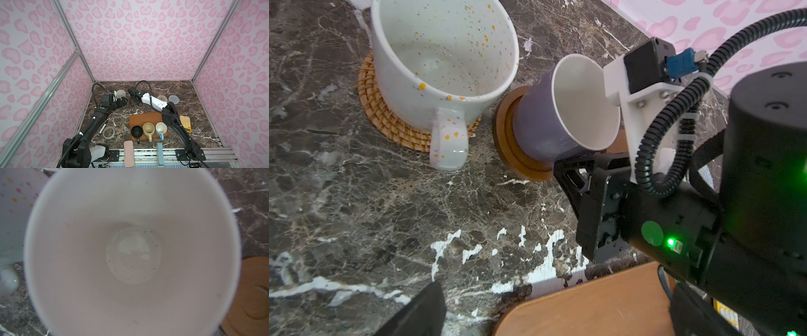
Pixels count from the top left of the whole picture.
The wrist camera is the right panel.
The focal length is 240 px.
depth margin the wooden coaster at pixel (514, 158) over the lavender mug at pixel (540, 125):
1.9 inches
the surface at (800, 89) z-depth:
3.2 inches
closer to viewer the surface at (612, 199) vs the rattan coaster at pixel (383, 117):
the surface at (612, 199)
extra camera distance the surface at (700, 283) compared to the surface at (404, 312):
2.2 inches
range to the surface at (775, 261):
3.7 inches
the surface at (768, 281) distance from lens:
4.3 inches
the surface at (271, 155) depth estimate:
7.2 inches
